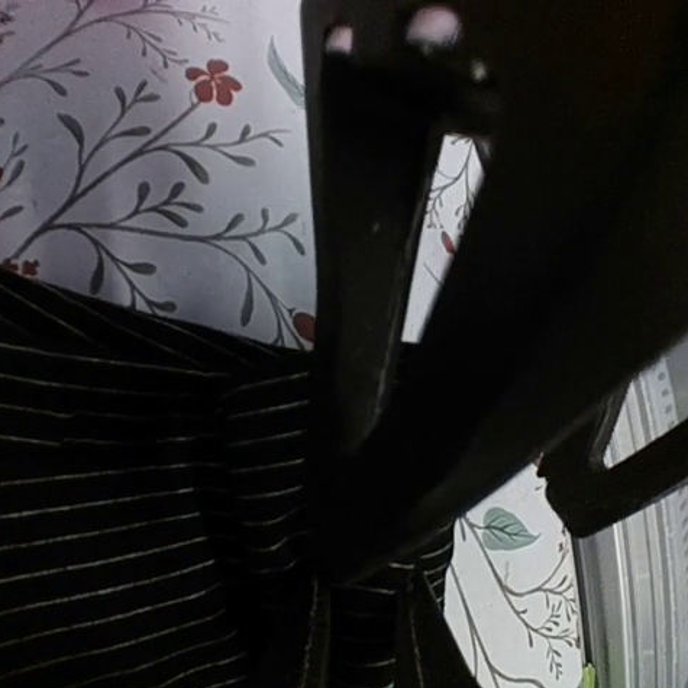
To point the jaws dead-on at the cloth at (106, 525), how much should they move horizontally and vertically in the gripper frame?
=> Left: 5.0 centimeters, then up: 1.8 centimeters
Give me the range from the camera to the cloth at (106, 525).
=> Approximately 8.4 centimeters
